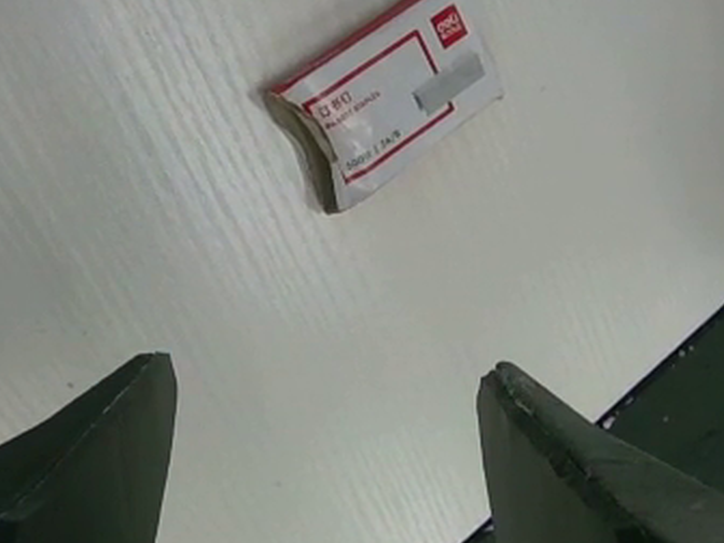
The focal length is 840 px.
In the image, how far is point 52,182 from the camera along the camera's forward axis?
0.203 m

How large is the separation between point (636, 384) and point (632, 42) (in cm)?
13.2

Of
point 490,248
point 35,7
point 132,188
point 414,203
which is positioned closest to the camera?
point 35,7

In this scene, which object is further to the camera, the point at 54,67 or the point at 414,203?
the point at 414,203

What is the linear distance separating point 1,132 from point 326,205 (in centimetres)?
9.2

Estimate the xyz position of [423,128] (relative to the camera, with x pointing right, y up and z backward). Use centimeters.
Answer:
(1.8, 4.2, -24.7)

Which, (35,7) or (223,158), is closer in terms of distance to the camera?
(35,7)

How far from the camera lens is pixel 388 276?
26.3 centimetres

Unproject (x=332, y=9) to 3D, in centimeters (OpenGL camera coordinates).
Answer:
(-0.8, 7.4, -23.6)

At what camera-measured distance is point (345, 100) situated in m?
0.232

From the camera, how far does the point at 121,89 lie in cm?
20.8

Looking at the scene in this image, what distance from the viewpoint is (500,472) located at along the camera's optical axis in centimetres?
13.1

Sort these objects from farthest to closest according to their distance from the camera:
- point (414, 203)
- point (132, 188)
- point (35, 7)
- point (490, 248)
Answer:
point (490, 248)
point (414, 203)
point (132, 188)
point (35, 7)

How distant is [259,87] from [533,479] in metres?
0.149

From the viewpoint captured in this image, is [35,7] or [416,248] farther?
[416,248]

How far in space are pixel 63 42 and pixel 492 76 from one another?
0.126 metres

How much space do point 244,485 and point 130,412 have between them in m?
0.136

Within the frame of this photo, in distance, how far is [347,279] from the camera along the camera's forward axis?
255 millimetres

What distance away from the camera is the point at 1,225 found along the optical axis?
0.198 m

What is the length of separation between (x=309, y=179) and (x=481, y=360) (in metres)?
0.093

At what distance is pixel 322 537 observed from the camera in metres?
0.266

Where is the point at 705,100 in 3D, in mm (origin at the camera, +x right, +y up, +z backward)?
(132, 66, -330)

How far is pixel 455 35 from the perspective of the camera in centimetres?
24.8
